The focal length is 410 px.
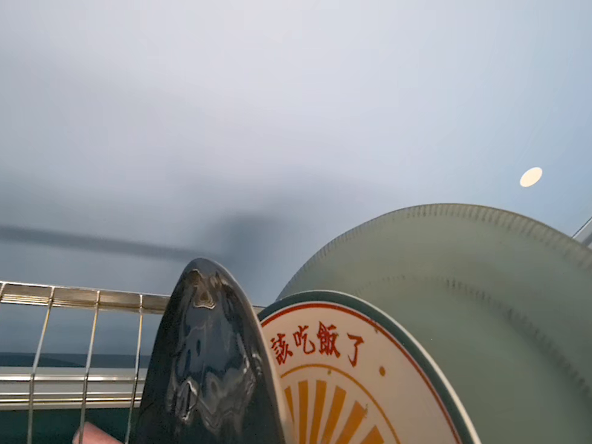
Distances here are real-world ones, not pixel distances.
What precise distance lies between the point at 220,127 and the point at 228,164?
3.5 cm

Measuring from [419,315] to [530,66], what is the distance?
309mm

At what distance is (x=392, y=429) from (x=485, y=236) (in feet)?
0.242

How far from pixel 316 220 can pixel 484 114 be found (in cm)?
18.7

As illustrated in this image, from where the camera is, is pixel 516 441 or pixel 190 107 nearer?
pixel 516 441

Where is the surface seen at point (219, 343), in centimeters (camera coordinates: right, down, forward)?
(-2.7, 4.0, 13.9)

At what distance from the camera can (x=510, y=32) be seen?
1.159 feet

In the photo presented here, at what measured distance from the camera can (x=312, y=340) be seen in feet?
0.593

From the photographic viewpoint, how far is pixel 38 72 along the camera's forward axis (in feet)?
0.891

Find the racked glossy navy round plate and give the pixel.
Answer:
[204, 370]

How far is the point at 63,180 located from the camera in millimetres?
324

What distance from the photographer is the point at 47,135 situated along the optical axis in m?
0.299

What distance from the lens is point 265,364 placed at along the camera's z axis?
0.112 meters

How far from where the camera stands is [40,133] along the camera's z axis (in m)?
0.297

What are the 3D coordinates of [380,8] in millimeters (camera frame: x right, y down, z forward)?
(62, -147, 310)

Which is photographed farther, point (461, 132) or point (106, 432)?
point (106, 432)

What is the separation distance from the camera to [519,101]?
404 mm

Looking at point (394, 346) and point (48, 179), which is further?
point (48, 179)
